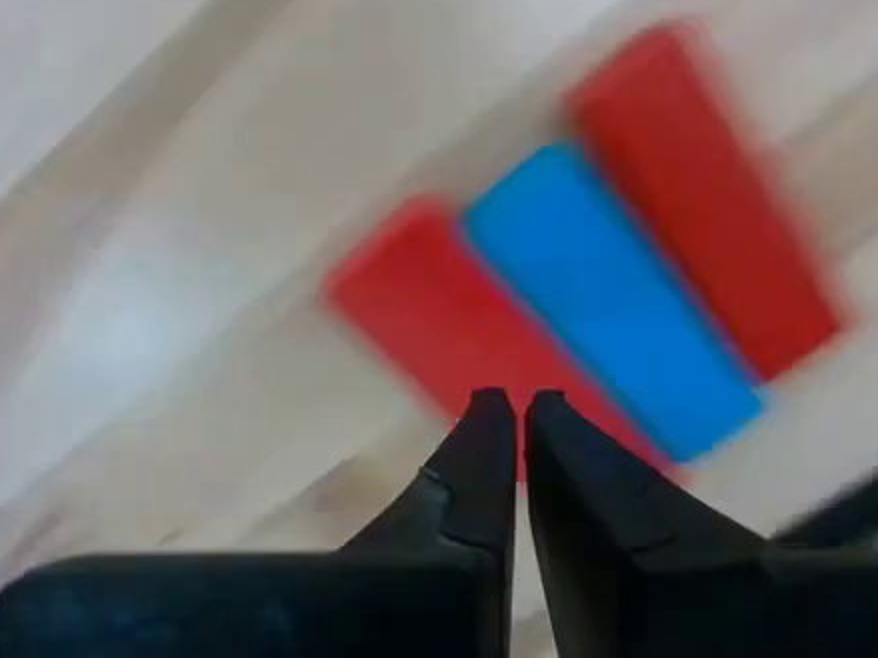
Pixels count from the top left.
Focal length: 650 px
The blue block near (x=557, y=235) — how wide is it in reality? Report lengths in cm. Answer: 2.5 cm
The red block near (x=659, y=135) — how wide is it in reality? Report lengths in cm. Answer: 2.3 cm
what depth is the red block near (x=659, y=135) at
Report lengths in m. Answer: 0.118 m
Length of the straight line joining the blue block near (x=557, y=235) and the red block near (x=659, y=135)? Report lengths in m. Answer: 0.026 m
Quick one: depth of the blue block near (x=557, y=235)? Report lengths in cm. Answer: 12.1 cm
